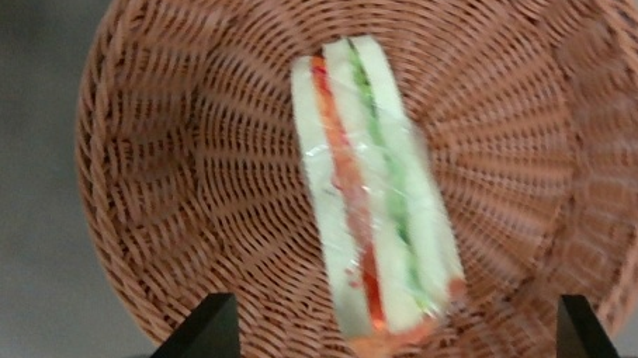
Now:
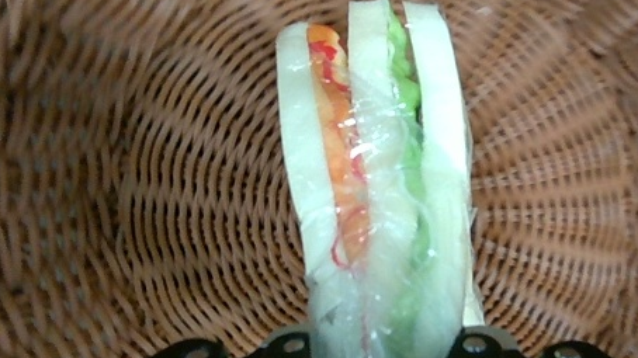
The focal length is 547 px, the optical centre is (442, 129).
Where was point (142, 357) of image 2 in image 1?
[225, 270]
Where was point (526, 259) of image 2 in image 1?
[490, 178]
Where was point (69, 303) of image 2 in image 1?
[173, 234]
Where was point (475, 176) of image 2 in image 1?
[444, 121]
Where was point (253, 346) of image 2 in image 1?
[301, 258]
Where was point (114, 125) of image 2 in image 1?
[186, 109]
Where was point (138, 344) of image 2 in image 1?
[221, 262]
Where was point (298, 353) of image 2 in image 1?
on the gripper
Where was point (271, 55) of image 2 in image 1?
[290, 46]
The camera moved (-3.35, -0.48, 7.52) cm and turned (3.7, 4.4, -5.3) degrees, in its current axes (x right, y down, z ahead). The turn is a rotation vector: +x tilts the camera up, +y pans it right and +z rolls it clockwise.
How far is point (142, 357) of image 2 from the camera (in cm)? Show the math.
Match in image 1: (225, 270)
Lens distortion: small
Without the rotation = (225, 270) rotated by (-3.7, -4.4, 5.3) degrees = (156, 290)
Parallax in y = 290 − 357 = -67 px
Pixels from centre = 290 − 129 = 161 px
Depth = (focal length × move down − pixels from centre × move ahead) / parallax = (547 × (-0.48) − 161 × 7.52) / (-67) = (-262.56 − 1210.72) / (-67) = -1473.28 / (-67) = 22.0 cm
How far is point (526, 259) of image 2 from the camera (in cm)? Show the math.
Match in image 1: (490, 178)
Lens distortion: small
Without the rotation = (490, 178) rotated by (-3.7, -4.4, 5.3) degrees = (442, 216)
Parallax in x = 442 − 526 = -84 px
Pixels from centre = 442 − 442 = 0 px
Depth = (focal length × move right − pixels from centre × move ahead) / parallax = (547 × (-3.35) − 0 × 7.52) / (-84) = (-1832.45 − 0) / (-84) = -1832.45 / (-84) = 21.8 cm
